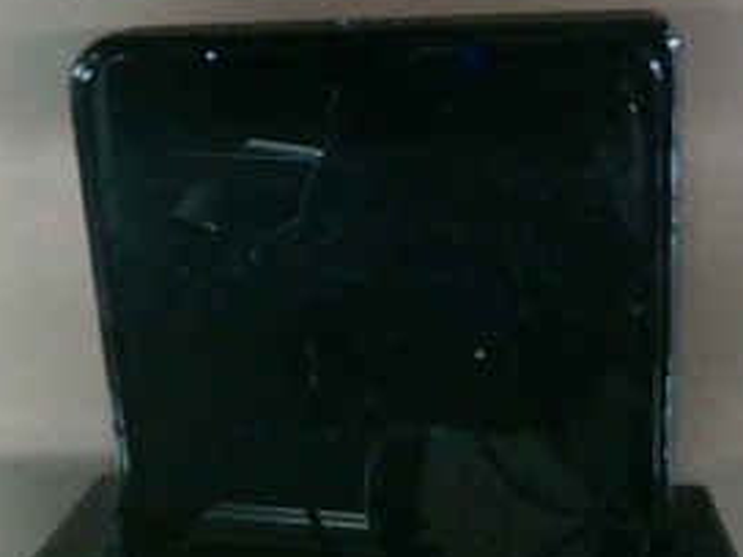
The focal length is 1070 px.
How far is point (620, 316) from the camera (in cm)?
12.6
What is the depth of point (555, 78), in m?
0.119
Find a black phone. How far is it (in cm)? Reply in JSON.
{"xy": [385, 237], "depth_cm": 12.5}
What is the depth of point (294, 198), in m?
0.125
